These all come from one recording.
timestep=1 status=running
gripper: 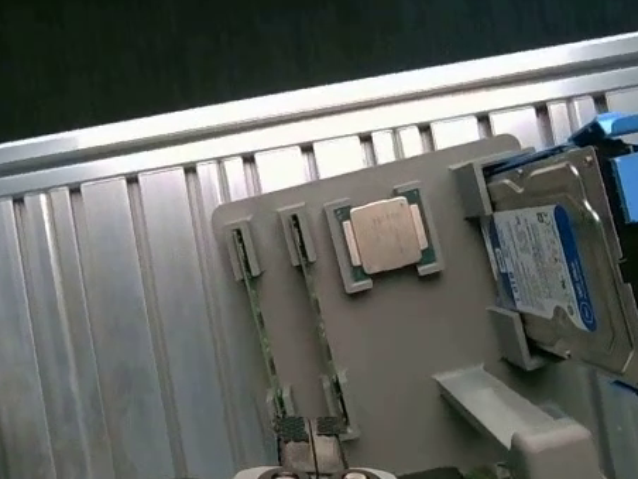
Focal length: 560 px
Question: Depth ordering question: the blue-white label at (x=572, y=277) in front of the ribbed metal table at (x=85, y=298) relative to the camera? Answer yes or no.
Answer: Yes

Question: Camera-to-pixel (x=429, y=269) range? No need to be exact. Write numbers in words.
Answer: Thirty-six centimetres

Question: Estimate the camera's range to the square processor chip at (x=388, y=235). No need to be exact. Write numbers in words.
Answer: Thirty-five centimetres

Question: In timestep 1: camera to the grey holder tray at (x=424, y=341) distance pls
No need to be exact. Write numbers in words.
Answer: Thirty-seven centimetres

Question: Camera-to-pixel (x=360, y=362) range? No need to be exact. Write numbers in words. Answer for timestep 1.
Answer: Thirty-six centimetres

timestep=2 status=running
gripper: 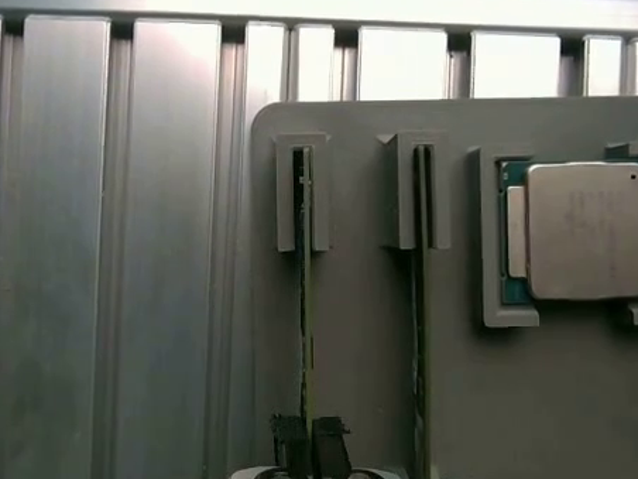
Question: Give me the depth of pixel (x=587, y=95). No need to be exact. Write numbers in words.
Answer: Twenty centimetres

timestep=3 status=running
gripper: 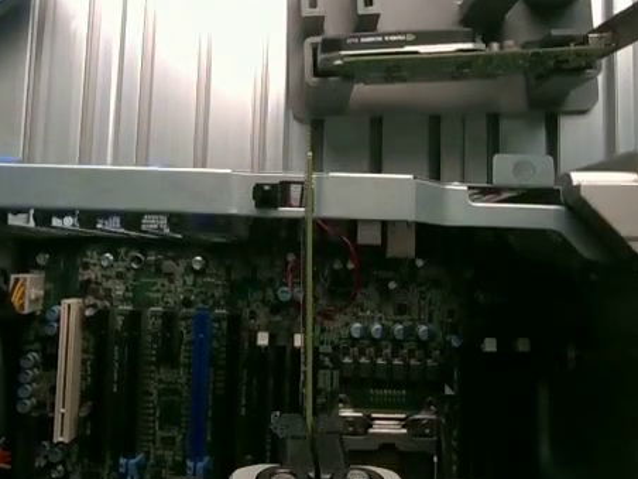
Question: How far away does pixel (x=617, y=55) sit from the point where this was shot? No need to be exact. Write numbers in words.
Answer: Thirty-nine centimetres

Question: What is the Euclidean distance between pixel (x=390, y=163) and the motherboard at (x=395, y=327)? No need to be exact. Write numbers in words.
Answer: Eleven centimetres

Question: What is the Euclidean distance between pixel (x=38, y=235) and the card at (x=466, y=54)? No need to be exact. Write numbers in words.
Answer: Twenty-seven centimetres

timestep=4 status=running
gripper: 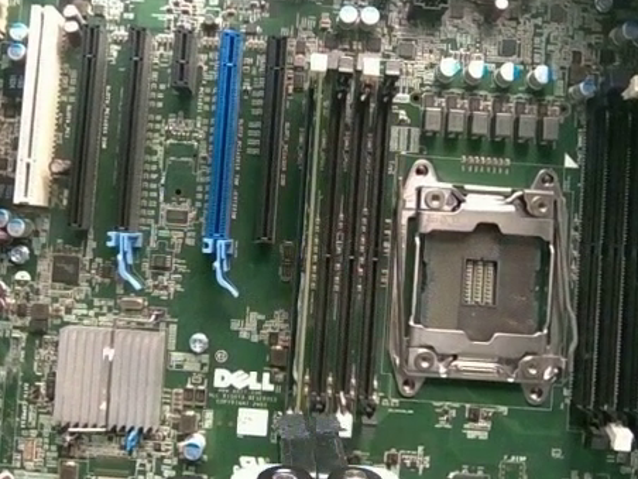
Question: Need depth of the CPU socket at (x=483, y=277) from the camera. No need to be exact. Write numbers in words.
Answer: Twenty-five centimetres

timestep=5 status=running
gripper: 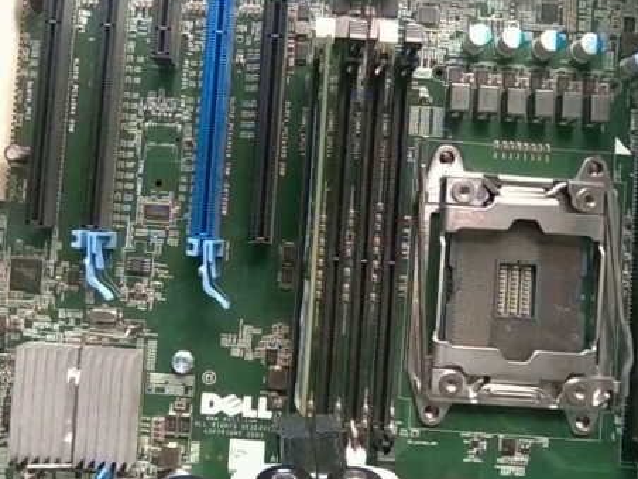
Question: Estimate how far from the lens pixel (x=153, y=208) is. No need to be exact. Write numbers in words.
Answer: Twenty-one centimetres

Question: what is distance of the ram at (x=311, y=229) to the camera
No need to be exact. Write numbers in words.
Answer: Twenty-one centimetres

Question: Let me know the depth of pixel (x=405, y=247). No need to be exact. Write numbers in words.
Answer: Twenty-one centimetres

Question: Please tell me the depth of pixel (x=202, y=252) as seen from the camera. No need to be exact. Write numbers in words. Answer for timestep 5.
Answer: Nineteen centimetres

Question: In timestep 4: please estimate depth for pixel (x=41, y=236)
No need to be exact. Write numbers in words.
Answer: Twenty-four centimetres

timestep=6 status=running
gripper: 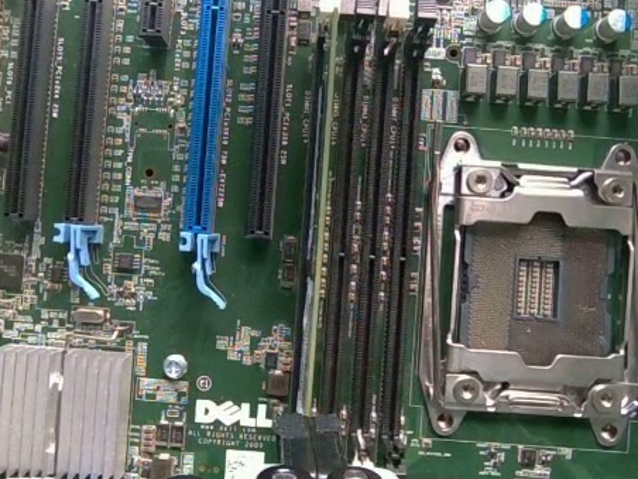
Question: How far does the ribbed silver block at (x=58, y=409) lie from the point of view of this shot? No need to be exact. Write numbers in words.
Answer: Eighteen centimetres

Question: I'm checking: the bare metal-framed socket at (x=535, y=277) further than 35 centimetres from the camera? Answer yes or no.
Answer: No

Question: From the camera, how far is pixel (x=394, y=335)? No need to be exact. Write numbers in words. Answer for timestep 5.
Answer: Twenty-one centimetres

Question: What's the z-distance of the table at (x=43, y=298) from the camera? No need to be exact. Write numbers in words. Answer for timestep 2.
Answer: Nineteen centimetres

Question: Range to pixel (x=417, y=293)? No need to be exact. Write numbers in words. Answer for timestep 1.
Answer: Thirty-seven centimetres

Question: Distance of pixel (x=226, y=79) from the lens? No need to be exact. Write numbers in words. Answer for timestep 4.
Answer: Twenty-four centimetres

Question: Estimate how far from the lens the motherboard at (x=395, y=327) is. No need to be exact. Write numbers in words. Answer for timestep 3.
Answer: Thirty-five centimetres

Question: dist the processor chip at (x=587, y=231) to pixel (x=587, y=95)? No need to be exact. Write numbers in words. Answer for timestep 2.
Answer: Five centimetres

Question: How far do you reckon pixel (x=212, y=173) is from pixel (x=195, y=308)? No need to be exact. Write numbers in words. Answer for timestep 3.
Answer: Sixteen centimetres

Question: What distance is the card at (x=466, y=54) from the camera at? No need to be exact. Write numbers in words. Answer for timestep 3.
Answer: Thirty centimetres

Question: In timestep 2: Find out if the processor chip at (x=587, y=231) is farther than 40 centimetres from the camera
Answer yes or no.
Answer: No

